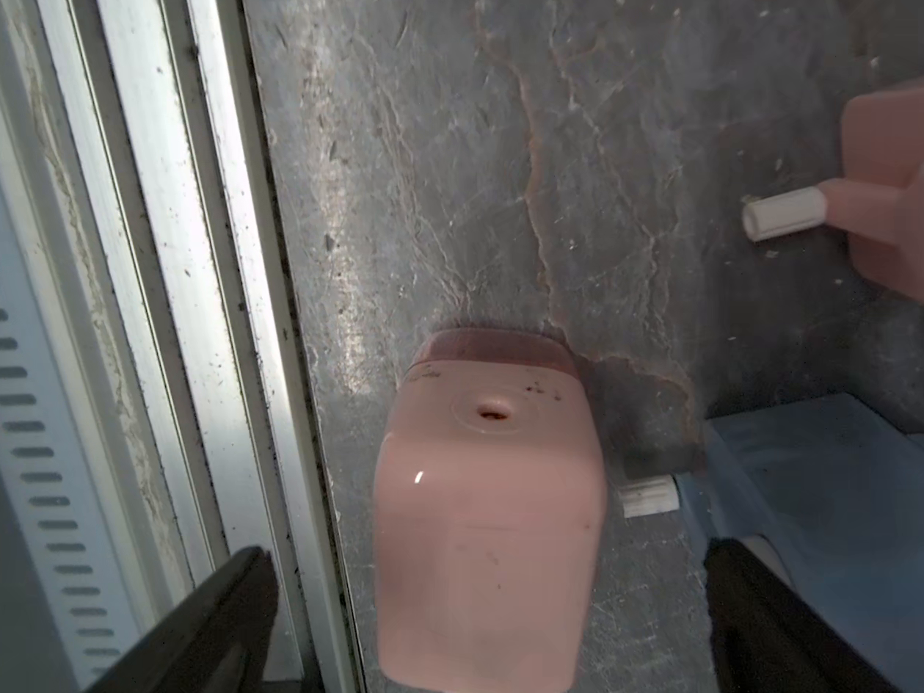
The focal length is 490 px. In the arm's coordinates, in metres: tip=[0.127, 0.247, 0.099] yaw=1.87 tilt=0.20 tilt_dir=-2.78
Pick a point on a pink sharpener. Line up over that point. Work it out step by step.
Pink sharpener: at (489, 533)
Spot straight below the gripper: (488, 541)
Gap right in the image ≈ 0.001 m
Gap up in the image ≈ 0.002 m
Image right, in the arm's axes = (cos(yaw), sin(yaw)) = (cos(1.87), sin(1.87)) = (-0.295, 0.956)
Image up, in the arm's axes = (-sin(yaw), cos(yaw)) = (-0.956, -0.295)
Move = gap right × image right + gap up × image up = 0.001 × (-0.295, 0.956) + 0.002 × (-0.956, -0.295) = (-0.002, 0.000) m
Goal = tip + move = (0.127, 0.247) + (-0.002, 0.000) = (0.125, 0.247) m
Distance to move = √((-0.002)² + 0.000²) = 0.002 m
Lined up before the move (within 0.02 m)? 0.002 < 0.02, so yes
